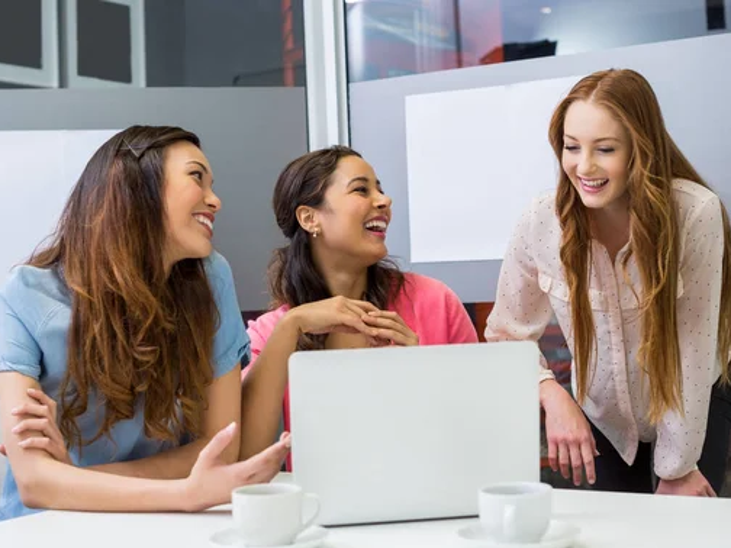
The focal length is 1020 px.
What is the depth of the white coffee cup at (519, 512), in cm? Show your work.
Edge pixels: (478, 512), (551, 512)
Physical size: about 8.3 cm
Size in pixels = 551 - 478 = 73 px
Distance from the camera = focal length * physical size / size in pixels = 1020 * 8.3 / 73 = 116.0 cm
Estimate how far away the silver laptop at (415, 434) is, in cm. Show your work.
Edge pixels: (289, 429), (540, 431)
Physical size: about 32.8 cm
Size in pixels = sqrt((540 - 289)^2 + (431 - 429)^2) = 251 px
Distance from the camera = focal length * physical size / size in pixels = 1020 * 32.8 / 251 = 133.3 cm
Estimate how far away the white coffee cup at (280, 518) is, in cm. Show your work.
Edge pixels: (231, 513), (318, 513)
Physical size: about 10.2 cm
Size in pixels = 318 - 231 = 87 px
Distance from the camera = focal length * physical size / size in pixels = 1020 * 10.2 / 87 = 119.6 cm
